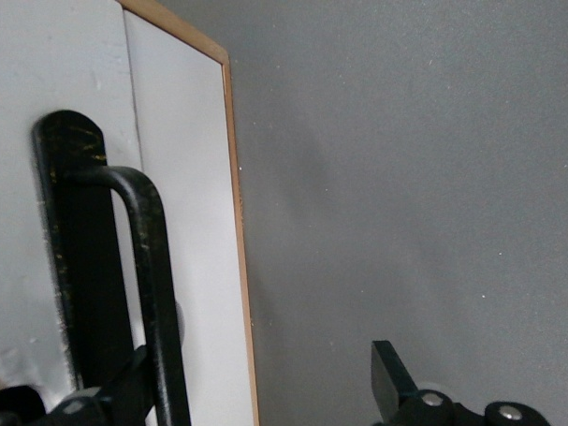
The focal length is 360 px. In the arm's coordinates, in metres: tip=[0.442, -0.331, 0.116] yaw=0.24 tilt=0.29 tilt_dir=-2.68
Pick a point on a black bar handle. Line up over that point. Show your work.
Black bar handle: pixel (151, 309)
Going straight down, the gripper lands at: (322, 283)
Gap right in the picture ≈ -0.030 m
Gap up in the picture ≈ 0.038 m (measured parallel to the ground, though from here the point appears below the landing spot)
Picture right, in the arm's axes = (cos(yaw), sin(yaw)) = (cos(0.24), sin(0.24)) = (0.971, 0.238)
Picture up, in the arm's axes = (-sin(yaw), cos(yaw)) = (-0.238, 0.971)
Move = gap right × picture right + gap up × picture up = -0.030 × (0.971, 0.238) + 0.038 × (-0.238, 0.971) = (-0.038, 0.030) m
New position = tip + move = (0.442, -0.331) + (-0.038, 0.030) = (0.404, -0.301) m
Distance to move = √((-0.038)² + 0.030²) = 0.048 m
Lined up to begin with (within 0.02 m)? 0.048 ≥ 0.02, so no
